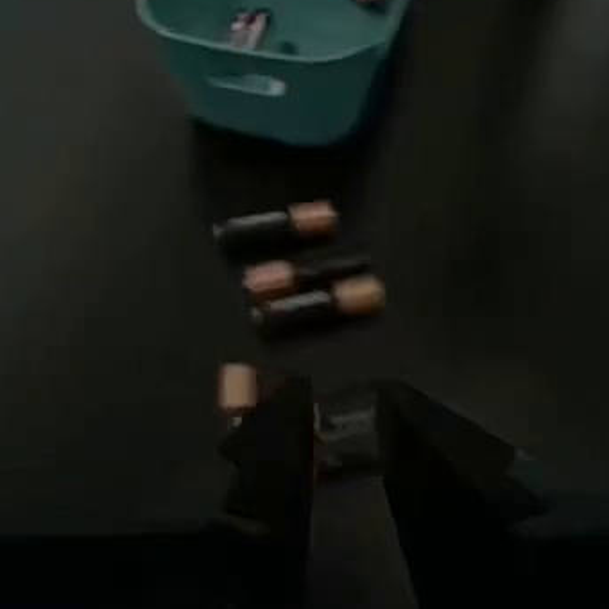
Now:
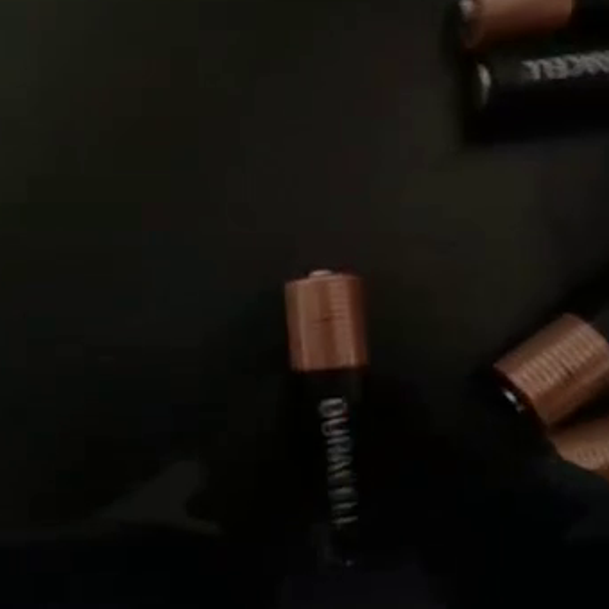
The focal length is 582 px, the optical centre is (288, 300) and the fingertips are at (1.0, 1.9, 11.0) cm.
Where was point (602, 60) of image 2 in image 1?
[306, 300]
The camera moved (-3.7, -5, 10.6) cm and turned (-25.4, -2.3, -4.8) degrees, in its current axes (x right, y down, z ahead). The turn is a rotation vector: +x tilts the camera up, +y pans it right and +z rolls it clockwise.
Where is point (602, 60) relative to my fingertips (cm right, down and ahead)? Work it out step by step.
Same point in image 1: (306, 300)
Lens distortion: small
Without the rotation = (306, 300) rotated by (25.4, 2.3, 4.8) degrees = (345, 26)
Disparity in x = 345 − 602 = -257 px
Pixels from centre = 345 − 288 = 57 px
Depth = (focal length × move right − pixels from centre × move ahead) / disparity = (582 × (-3.7) − 57 × 10.6) / (-257) = (-2153.4 − 604.2) / (-257) = -2757.6 / (-257) = 10.7 cm
Right of the camera = (x − centre x) × depth / focal length = (602 − 288) × 10.7 / 582 = 5.8 cm
Down from the camera = (y − centre y) × depth / focal length = (60 − 300) × 10.7 / 582 = -4.4 cm
From the fingertips = (right, down, depth) − fingertips = (5.8, -4.4, 10.7) − (1.0, 1.9, 11.0) = (4.8, -6.3, -0.3) cm
Between the fingers? no
